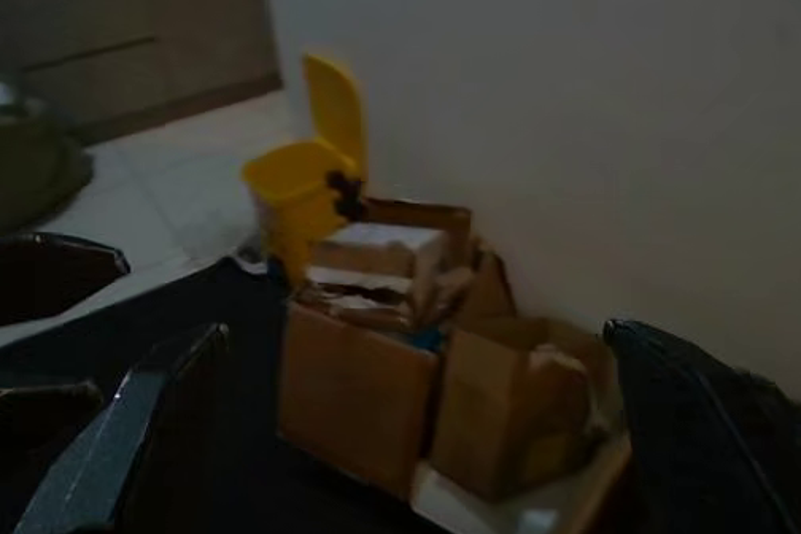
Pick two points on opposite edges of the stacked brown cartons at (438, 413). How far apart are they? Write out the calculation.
Real size ≈ 33.8 cm
Opposite edges: (394, 493), (510, 286)
Apparent size = √((510 - 394)² + (493 - 286)²) = 237 px
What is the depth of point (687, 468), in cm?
8.3
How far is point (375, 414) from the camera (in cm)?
85.6
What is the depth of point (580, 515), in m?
0.617
